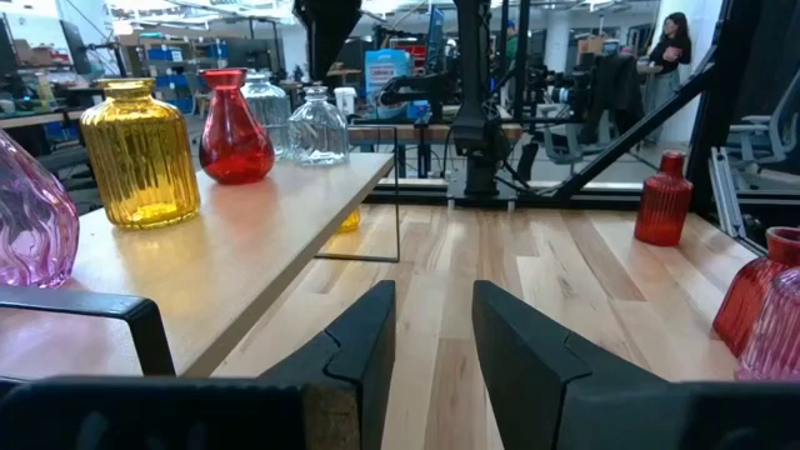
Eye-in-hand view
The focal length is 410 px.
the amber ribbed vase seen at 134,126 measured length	94 mm
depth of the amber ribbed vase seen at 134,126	248 mm
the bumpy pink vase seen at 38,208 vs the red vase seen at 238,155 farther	The red vase
